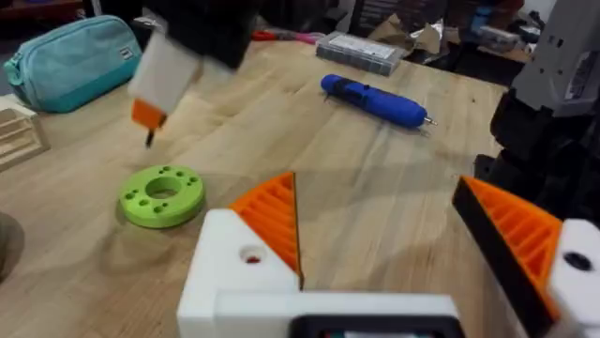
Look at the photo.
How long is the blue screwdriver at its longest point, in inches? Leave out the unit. 8.9
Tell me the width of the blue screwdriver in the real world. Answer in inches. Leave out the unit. 1.7
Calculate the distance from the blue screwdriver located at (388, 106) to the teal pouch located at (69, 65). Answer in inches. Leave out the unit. 19.9
